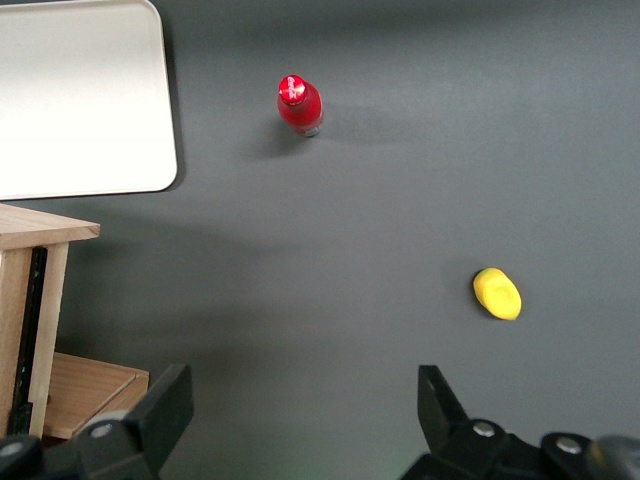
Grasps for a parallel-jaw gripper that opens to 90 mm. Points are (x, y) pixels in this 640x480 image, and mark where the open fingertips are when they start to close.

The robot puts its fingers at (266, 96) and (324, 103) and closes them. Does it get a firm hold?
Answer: Yes

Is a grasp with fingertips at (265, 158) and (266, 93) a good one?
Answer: No

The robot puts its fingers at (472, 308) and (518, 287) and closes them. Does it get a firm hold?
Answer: Yes

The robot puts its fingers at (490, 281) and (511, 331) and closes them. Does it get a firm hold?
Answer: No

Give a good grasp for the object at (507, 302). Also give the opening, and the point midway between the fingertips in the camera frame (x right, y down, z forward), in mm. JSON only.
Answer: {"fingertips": [[471, 303], [514, 281]], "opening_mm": 71, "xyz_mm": [256, 79, 583]}

